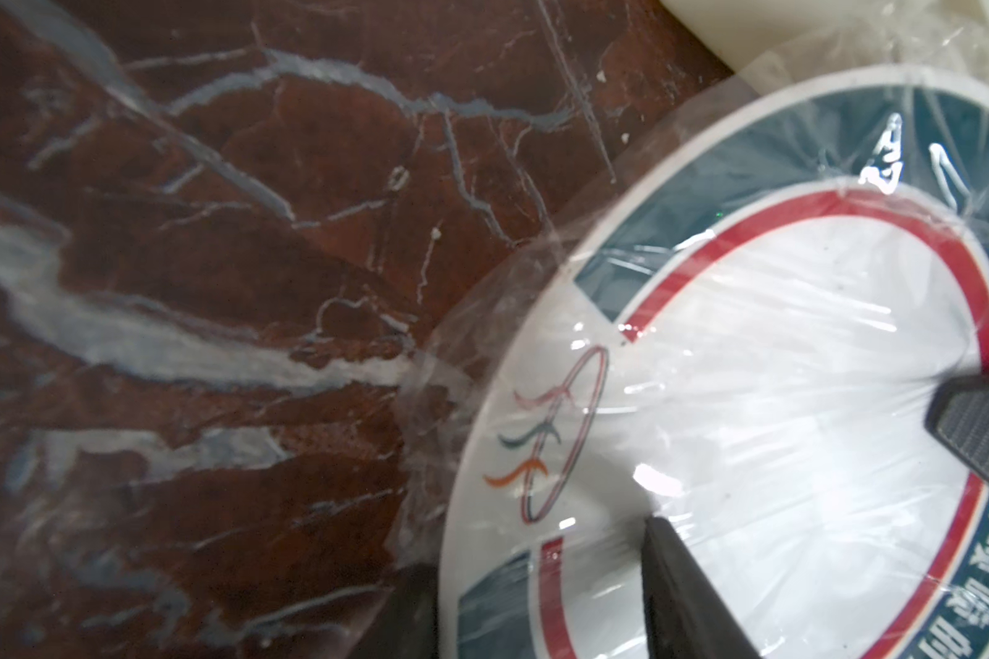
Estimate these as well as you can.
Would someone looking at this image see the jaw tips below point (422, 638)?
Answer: No.
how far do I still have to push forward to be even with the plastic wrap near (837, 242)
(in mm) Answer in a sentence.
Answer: Along the gripper's pointing direction, the plastic wrap near (837, 242) lies ahead of the fingertips by 26 mm.
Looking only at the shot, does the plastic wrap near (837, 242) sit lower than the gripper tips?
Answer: No.
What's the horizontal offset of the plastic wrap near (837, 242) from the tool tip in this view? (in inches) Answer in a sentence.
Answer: Taken left-right from the claw, the plastic wrap near (837, 242) is located 2.5 in to the right.
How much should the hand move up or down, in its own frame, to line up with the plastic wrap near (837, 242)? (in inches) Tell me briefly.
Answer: Go 2.3 in up.
